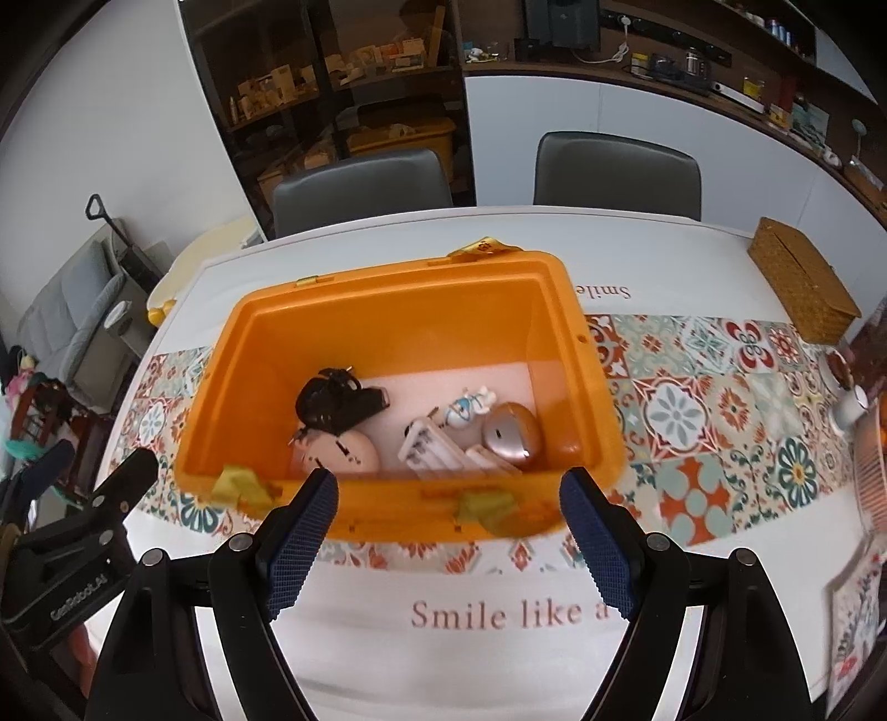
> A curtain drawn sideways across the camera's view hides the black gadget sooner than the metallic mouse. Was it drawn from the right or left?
left
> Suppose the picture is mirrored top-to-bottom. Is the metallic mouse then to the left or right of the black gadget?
right
